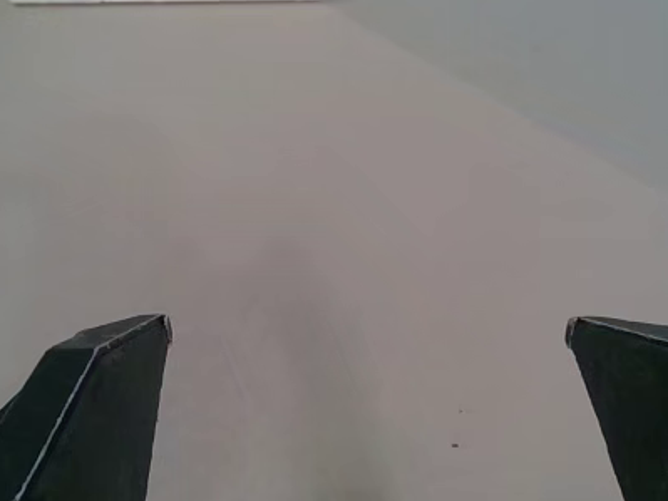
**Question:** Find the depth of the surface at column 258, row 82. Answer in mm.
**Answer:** I'd say 355 millimeters.

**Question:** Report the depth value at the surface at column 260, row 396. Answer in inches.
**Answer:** The surface at column 260, row 396 sits about 9.3 inches away.

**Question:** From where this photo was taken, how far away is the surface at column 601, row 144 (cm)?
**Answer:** Roughly 36.9 centimeters.

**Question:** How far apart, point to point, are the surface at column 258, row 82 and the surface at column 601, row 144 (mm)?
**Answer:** About 191 millimeters apart.

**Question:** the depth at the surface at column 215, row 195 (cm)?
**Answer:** 29.5 centimeters or so.

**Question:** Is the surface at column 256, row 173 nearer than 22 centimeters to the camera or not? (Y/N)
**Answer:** N

